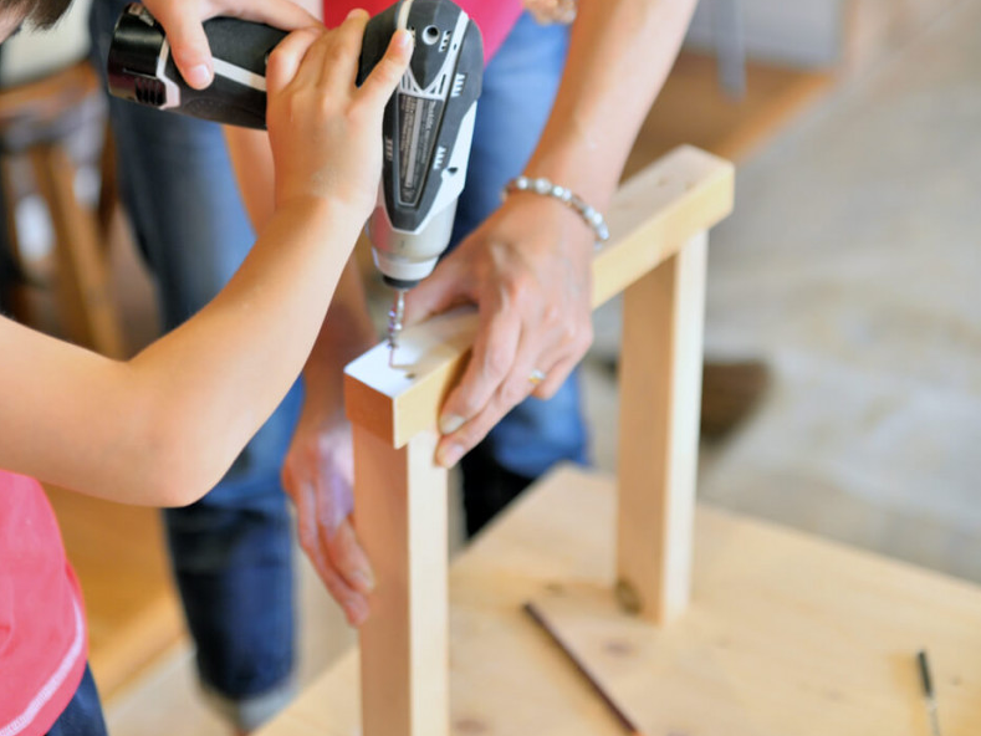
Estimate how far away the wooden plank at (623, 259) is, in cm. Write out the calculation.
Edges: (350, 420), (734, 166)
Real size ≈ 32.0 cm
Size in the image = √((734 - 350)² + (420 - 166)²) = 460 px
Focal length ≈ 1230 px
Depth = focal length · real size / size in the image = 1230 · 32.0 / 460 = 85.6 cm
